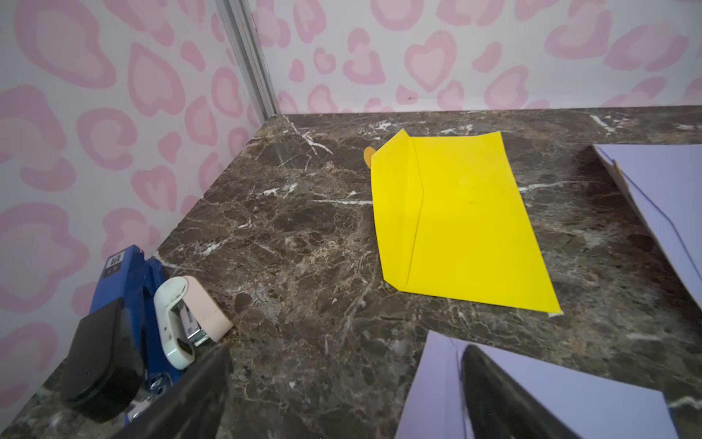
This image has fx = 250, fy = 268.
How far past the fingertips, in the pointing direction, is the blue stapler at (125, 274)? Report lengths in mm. 95 mm
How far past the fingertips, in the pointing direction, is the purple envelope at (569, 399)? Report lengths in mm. 20 mm
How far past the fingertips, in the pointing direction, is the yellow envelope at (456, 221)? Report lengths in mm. 143 mm
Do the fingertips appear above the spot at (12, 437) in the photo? Yes
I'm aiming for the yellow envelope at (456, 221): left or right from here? Right
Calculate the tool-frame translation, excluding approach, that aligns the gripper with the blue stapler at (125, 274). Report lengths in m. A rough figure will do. 0.17 m left, 0.04 m down
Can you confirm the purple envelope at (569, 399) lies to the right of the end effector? Yes
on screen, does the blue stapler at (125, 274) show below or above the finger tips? Above
